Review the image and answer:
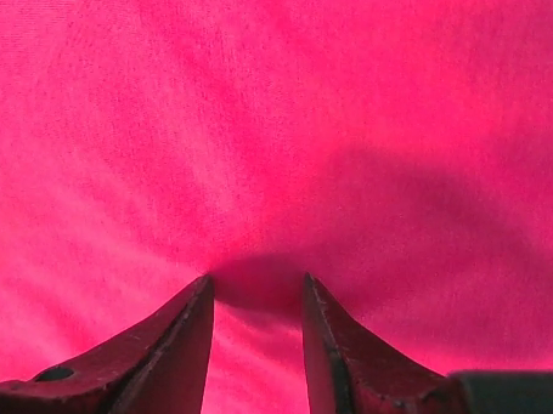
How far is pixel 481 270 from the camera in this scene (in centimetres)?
13.0

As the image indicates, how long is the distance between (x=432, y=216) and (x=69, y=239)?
113 millimetres

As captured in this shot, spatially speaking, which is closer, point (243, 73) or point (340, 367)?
point (340, 367)

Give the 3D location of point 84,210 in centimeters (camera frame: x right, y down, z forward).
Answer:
(-6.1, 0.1, 15.0)

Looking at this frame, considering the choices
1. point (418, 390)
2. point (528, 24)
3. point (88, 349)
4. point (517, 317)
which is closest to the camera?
point (418, 390)

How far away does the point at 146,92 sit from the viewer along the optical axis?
0.13 metres

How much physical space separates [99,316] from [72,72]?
82 mm

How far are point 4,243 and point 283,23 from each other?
0.12 meters

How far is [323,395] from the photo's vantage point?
0.290 ft

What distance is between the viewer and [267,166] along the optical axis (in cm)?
13.0

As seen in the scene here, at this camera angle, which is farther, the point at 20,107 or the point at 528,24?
the point at 20,107

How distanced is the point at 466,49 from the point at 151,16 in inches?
3.00

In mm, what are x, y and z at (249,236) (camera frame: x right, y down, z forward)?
(-8, 9, 140)

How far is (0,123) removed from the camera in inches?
5.67

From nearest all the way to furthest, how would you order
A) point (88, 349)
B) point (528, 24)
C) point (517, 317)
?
point (528, 24), point (517, 317), point (88, 349)

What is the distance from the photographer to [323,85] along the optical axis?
4.75 inches

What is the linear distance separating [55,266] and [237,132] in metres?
0.08

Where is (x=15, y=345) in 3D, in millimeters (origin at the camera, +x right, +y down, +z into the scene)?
(-100, 53, 178)

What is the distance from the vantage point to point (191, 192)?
5.43 inches

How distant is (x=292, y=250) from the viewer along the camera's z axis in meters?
0.14

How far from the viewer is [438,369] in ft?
0.48

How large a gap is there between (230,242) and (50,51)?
0.238ft

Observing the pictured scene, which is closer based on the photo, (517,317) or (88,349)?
(517,317)
